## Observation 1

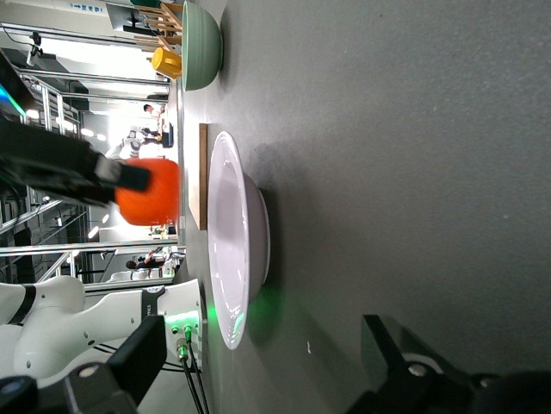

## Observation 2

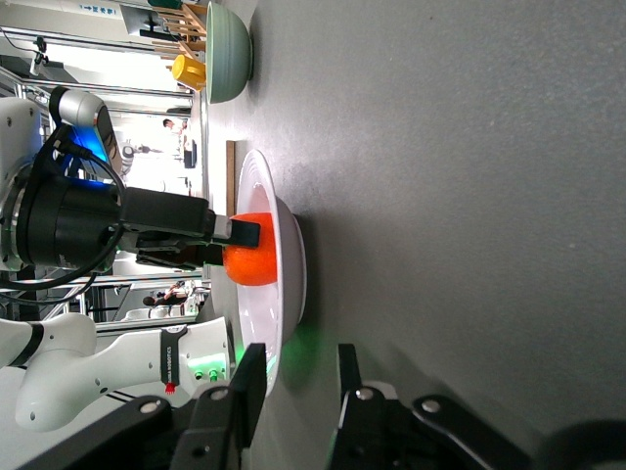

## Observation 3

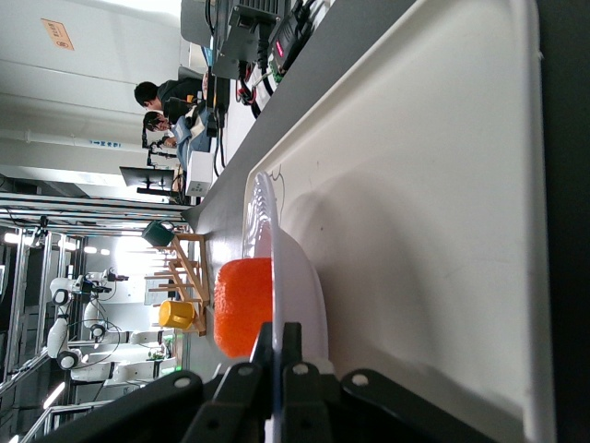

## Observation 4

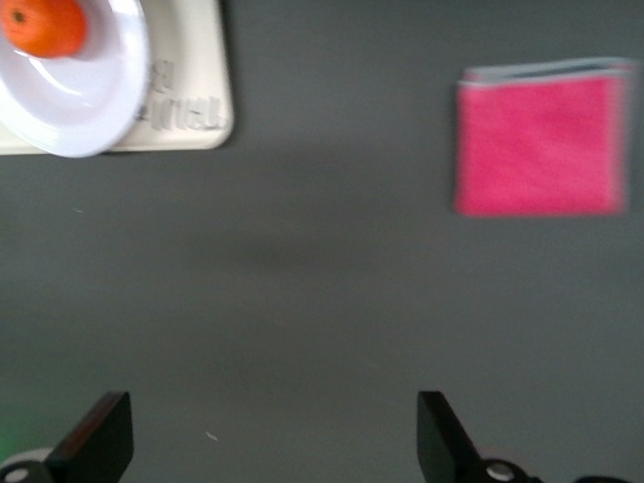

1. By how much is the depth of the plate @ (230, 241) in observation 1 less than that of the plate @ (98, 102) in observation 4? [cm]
8.9 cm
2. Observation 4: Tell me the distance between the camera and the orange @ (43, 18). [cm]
42.1 cm
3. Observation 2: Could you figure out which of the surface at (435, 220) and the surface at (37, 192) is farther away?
The surface at (37, 192)
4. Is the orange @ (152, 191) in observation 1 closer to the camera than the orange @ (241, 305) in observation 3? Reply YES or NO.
NO
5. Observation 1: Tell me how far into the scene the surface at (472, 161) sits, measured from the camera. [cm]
11.2 cm
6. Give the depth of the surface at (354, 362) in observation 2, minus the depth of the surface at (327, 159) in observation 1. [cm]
-6.4 cm
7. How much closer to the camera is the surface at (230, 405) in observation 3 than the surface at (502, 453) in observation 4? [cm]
43.9 cm
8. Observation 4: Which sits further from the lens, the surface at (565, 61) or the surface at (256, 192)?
The surface at (256, 192)
